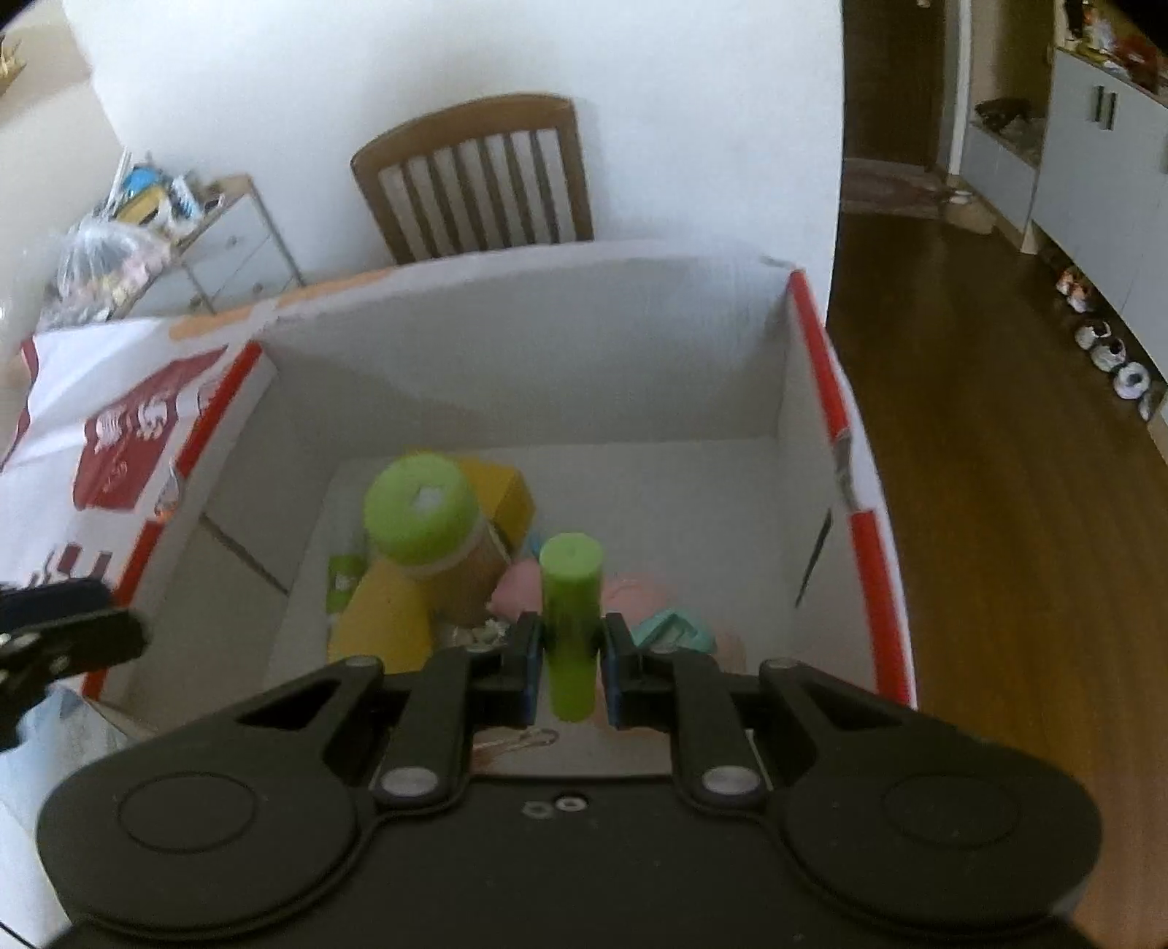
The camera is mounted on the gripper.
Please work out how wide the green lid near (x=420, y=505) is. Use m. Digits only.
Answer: 0.042
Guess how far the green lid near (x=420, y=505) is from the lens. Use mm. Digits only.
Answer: 192
